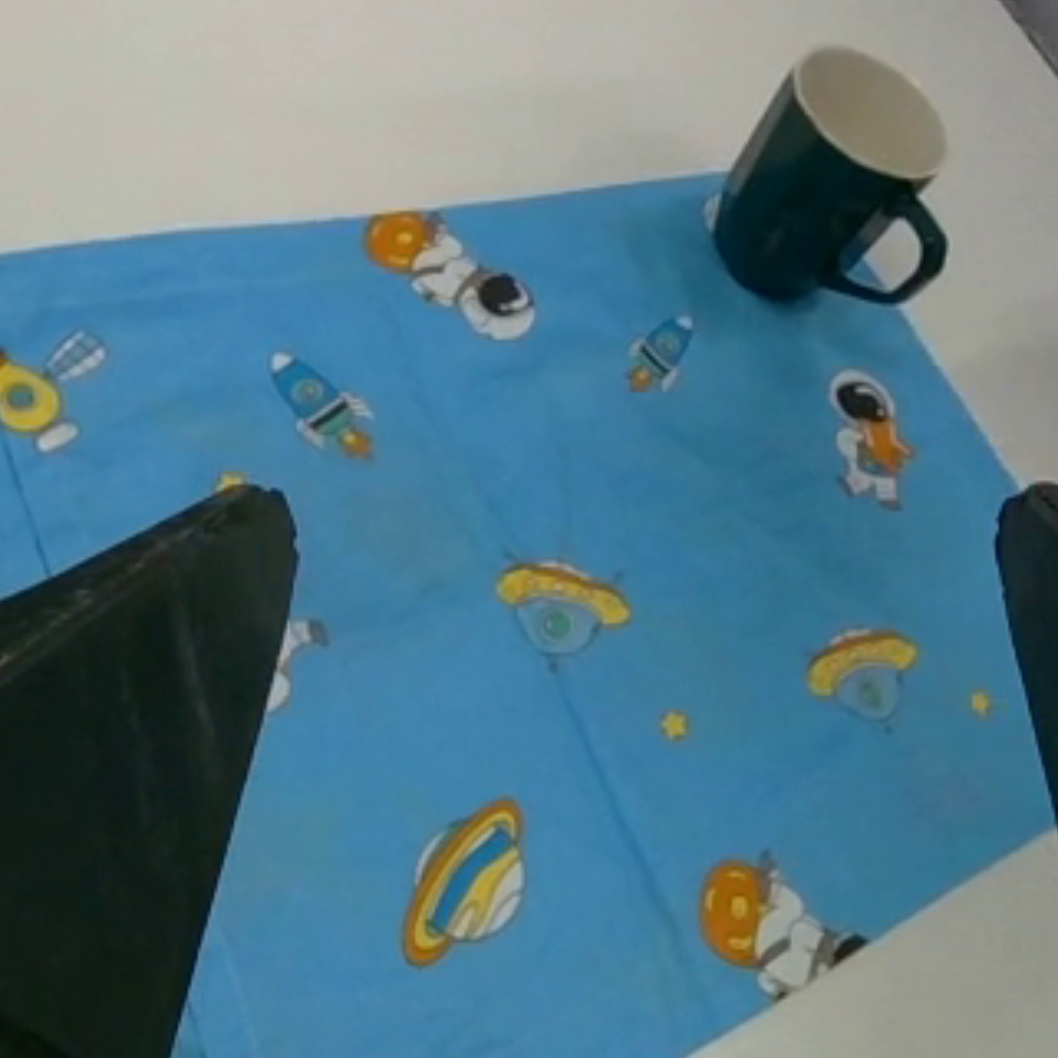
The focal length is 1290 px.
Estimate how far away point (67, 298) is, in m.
0.489
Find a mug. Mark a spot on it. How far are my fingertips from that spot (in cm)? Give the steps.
Where the fingertips would meet: at (644, 498), depth ≈ 14.9 cm
Mug: at (842, 156), depth ≈ 56.8 cm
Ahead = object depth - fingertip depth = 56.8 - 14.9 = 41.9 cm
Right of the fingertips ≈ 7.0 cm
Down from the fingertips ≈ -10.5 cm
Total distance = sqrt(ahead^2 + right^2 + down^2) = sqrt(41.9^2 + 7.0^2 + (-10.5)^2) = 43.8 cm
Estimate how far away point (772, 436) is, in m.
0.602
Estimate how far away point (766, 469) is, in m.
0.589
